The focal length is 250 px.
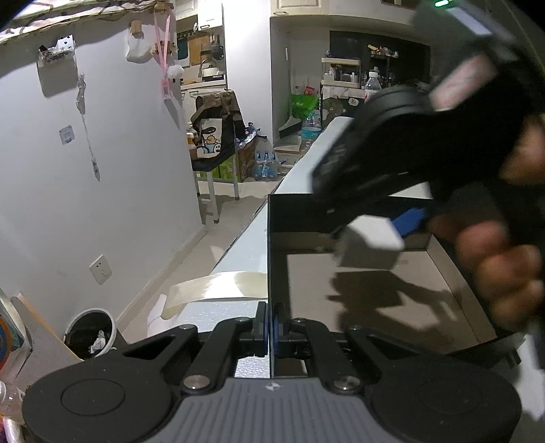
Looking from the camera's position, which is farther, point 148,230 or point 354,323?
point 148,230

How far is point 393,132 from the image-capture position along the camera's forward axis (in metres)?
0.098

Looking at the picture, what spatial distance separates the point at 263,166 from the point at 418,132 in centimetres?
219.0

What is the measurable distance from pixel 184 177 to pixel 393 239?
1.262 metres

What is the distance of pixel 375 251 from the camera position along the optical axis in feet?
0.596

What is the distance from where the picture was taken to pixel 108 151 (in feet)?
2.513

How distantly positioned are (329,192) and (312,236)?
12.5 cm

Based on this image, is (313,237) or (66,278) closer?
(313,237)

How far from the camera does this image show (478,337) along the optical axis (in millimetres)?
171

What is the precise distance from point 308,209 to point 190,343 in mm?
186

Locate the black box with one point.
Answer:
(375, 290)

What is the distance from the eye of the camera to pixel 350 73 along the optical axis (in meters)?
1.624

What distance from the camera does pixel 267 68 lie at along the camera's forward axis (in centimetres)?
168.7

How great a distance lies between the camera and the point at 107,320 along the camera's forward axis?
76.4 cm

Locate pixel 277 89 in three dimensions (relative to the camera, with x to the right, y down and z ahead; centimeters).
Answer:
(4.5, -136.9, 187.7)

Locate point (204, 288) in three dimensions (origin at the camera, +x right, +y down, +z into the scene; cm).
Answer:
(-6.0, 3.5, 22.1)

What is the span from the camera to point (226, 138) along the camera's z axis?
4.531 feet

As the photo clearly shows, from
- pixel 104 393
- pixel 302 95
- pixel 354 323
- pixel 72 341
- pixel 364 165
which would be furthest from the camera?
pixel 302 95
